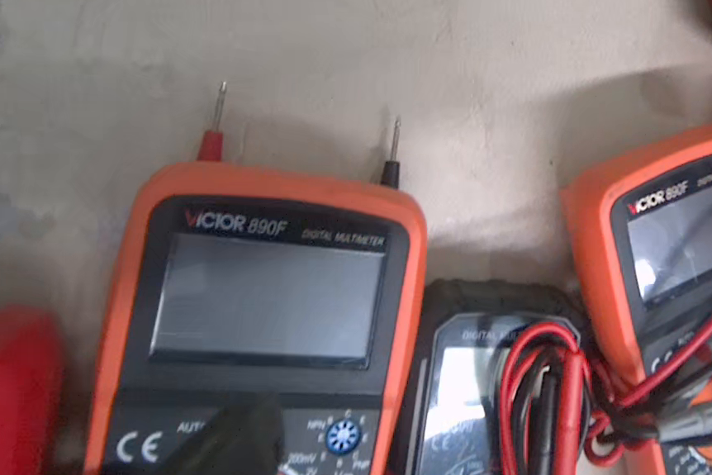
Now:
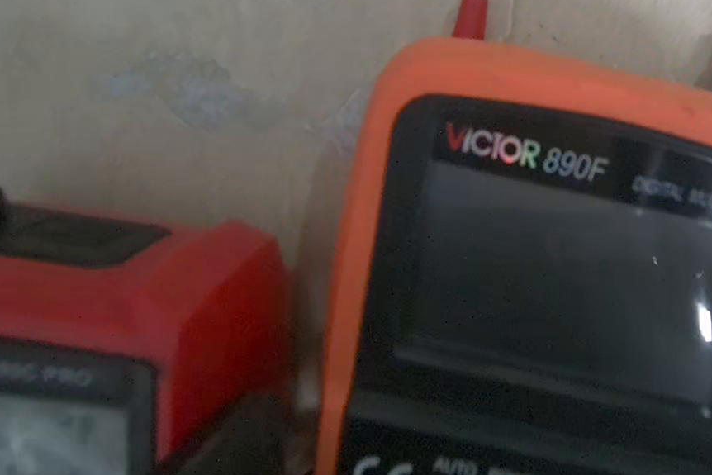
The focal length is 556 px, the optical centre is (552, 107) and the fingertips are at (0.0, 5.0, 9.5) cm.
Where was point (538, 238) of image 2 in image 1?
[245, 272]
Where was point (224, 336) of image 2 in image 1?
[14, 374]
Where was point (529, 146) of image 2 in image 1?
[239, 219]
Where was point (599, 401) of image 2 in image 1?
[287, 367]
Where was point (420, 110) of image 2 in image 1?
[168, 204]
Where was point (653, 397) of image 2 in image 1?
[323, 359]
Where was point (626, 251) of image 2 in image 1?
[299, 273]
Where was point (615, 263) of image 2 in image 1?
[293, 281]
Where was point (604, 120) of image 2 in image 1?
[285, 200]
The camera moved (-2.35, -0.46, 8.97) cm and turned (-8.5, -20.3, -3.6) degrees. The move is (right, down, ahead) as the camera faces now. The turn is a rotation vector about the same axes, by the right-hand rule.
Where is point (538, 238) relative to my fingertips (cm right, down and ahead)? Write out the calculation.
In image 1: (245, 272)
Lens distortion: small, but non-square pixels can throw off triangulation
Depth ≈ 8.5 cm
Right of the camera = (x - centre x) · depth / focal length = (538 - 552) · 8.5 / 556 = -0.2 cm
Down from the camera = (y - centre y) · depth / focal length = (238 - 107) · 8.5 / 556 = 2.0 cm
Offset = (right, down, depth) - fingertips = (-0.2, 2.0, 8.5) - (0.0, 5.0, 9.5) = (-0.2, -3.0, -1.0) cm
Between the fingers? no
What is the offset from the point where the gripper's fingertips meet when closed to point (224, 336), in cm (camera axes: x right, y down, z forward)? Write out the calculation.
In image 1: (14, 374)
Lens distortion: small
With the camera's turn undone = (14, 374) rotated by (8.5, 20.3, 3.6) degrees = (313, 214)
Parallax in y = 214 - 336 = -122 px
Pixels from centre = 214 - 107 = 107 px
Depth = (focal length · move down - pixels from centre · move ahead) / parallax = (556 · (-0.46) - 107 · 8.97) / (-122) = (-255.76 - 959.79) / (-122) = -1215.55 / (-122) = 10.0 cm
Right of the camera ≈ -5.9 cm
Down from the camera ≈ 3.9 cm
Offset = (right, down, depth) - fingertips = (-5.9, 3.9, 10.0) - (0.0, 5.0, 9.5) = (-5.9, -1.1, 0.5) cm
Between the fingers? no
